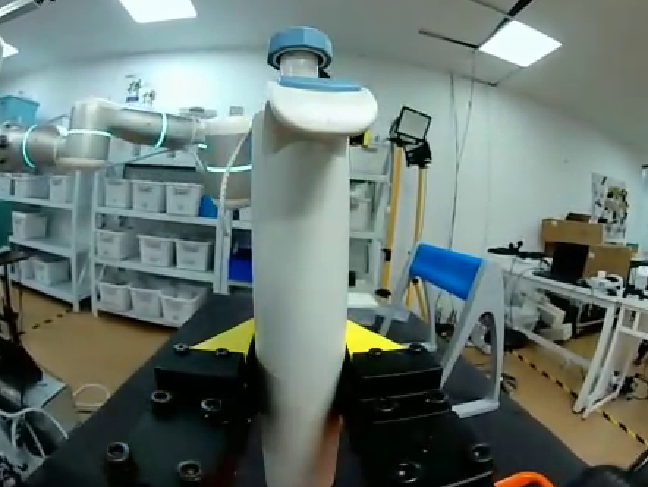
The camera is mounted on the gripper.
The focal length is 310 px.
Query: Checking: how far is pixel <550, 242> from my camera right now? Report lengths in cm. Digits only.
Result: 280.8
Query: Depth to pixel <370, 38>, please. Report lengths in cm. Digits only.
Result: 227.1
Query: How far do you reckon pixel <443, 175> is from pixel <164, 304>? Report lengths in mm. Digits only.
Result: 2689
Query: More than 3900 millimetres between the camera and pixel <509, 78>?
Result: Nope
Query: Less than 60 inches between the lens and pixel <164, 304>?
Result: Nope
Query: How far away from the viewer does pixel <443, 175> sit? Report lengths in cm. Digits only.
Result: 277.3
